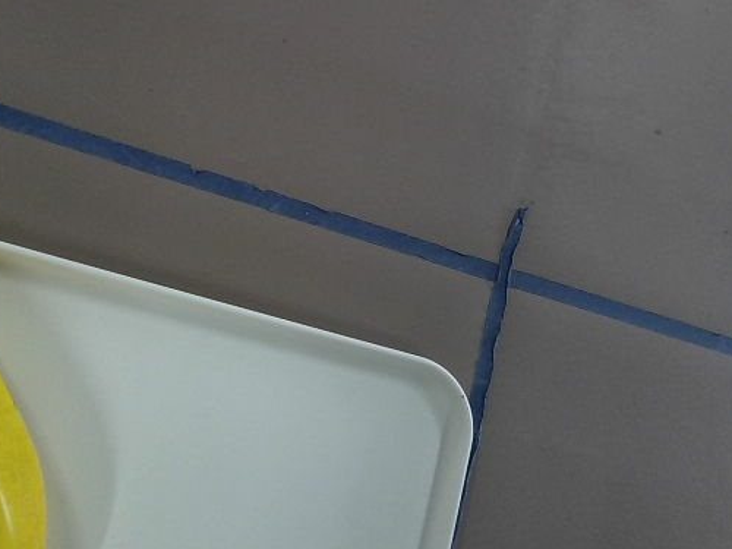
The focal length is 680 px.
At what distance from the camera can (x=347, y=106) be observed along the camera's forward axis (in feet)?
1.134

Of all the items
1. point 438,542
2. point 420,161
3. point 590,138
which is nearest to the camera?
point 438,542

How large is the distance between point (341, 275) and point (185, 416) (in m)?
0.098

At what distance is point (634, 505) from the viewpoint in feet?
1.214

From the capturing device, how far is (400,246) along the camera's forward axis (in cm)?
34.6

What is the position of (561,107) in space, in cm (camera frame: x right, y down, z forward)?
(11.0, -9.4, 38.3)

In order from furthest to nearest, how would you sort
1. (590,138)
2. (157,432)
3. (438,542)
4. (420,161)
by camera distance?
(590,138) → (420,161) → (438,542) → (157,432)

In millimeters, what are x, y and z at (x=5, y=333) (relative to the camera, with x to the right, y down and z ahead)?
(-154, 25, 290)

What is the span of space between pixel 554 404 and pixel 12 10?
0.327 m

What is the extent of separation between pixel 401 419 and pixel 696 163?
236mm

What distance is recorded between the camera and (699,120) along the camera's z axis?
410 millimetres

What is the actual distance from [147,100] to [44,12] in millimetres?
60

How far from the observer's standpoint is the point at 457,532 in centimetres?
33.9

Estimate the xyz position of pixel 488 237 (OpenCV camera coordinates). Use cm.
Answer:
(6.5, -1.9, 36.1)

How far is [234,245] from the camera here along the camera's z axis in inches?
12.68

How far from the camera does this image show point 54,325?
0.295 meters

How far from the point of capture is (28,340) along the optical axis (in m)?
0.292

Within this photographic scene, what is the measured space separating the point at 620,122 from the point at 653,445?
0.182m

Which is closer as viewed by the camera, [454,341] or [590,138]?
[454,341]

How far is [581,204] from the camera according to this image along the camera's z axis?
38.0cm

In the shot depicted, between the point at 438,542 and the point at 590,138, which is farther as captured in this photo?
the point at 590,138

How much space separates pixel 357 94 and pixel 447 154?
0.186 feet
